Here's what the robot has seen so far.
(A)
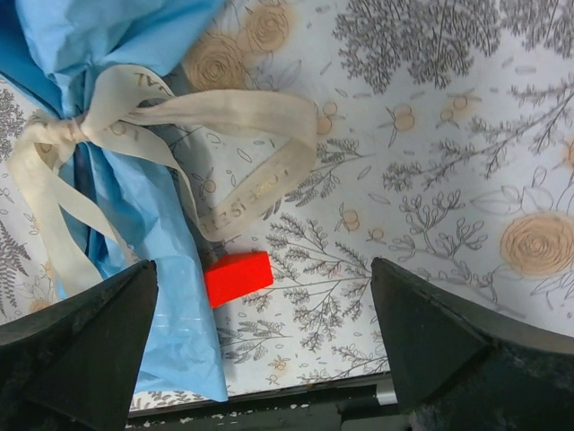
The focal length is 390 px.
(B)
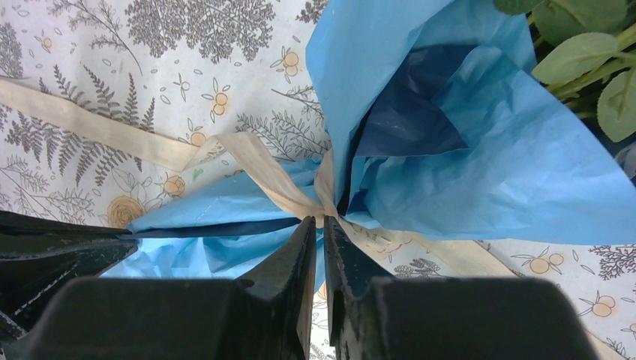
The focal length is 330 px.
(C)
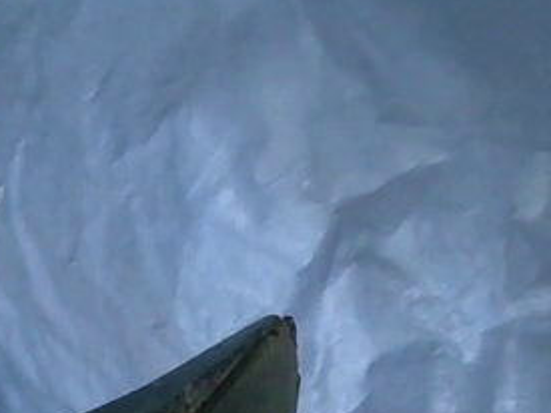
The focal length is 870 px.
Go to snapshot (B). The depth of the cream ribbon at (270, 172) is 18.0 cm.
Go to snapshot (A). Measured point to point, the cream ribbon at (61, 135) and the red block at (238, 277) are 13.8 cm apart.
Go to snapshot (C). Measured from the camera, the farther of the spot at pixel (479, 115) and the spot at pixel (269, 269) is the spot at pixel (269, 269).
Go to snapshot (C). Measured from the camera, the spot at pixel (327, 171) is 18.0 cm away.
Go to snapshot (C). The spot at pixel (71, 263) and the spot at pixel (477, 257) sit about 11.1 cm from each other.
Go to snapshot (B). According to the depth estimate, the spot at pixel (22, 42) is 27.1 cm from the camera.
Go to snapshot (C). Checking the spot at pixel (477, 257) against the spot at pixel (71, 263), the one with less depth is the spot at pixel (477, 257).
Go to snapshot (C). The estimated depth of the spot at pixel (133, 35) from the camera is 18.9 cm.
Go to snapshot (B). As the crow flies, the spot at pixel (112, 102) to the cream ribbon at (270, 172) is 17.5 cm.
